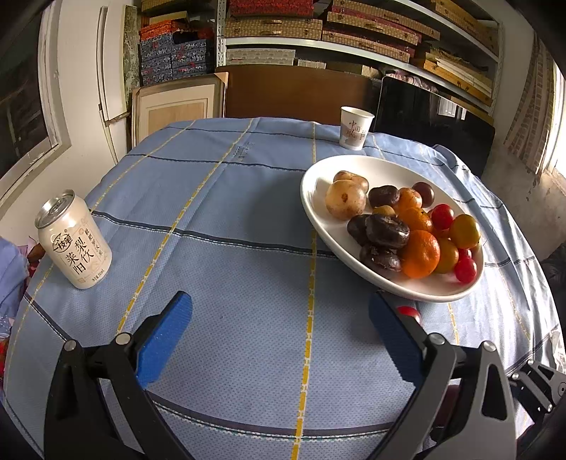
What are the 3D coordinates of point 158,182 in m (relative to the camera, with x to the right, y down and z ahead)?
(-0.186, -0.077, 0.291)

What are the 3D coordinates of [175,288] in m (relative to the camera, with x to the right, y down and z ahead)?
(-0.094, 0.050, 0.176)

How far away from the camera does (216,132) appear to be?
448mm

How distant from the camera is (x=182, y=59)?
3.081 feet

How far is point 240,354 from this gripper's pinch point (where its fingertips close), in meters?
0.063

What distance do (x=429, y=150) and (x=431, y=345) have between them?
0.639 meters

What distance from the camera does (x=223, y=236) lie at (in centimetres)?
22.5

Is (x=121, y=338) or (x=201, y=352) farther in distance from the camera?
(x=201, y=352)

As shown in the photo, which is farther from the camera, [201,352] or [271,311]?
[271,311]

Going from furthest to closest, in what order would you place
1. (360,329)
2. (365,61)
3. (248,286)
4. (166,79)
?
(166,79) > (365,61) > (248,286) > (360,329)

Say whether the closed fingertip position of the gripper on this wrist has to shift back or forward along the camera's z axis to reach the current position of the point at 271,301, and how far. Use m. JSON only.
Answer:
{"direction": "forward", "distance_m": 0.046}

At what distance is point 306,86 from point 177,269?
120.4 centimetres

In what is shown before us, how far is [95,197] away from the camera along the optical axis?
250 millimetres

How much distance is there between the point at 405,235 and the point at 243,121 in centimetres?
49.2

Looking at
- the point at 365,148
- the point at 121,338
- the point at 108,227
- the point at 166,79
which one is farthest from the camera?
the point at 166,79

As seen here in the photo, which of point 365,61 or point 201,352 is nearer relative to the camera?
point 201,352

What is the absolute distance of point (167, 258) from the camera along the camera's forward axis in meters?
0.199

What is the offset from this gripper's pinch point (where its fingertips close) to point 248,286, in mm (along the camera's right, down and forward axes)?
(-28, 12, 55)

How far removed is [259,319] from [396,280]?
131 mm

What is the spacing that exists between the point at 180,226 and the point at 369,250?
0.199 meters

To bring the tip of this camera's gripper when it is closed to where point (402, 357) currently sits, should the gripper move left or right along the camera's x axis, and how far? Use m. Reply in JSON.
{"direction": "right", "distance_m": 0.051}

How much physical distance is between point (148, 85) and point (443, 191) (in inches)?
65.85

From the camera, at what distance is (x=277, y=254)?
21.3 centimetres

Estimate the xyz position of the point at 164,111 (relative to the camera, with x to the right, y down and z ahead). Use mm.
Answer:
(-695, -733, 1029)

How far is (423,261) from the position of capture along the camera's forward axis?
164mm

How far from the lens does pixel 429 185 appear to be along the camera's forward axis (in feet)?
0.852

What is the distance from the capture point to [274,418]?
0.108 m
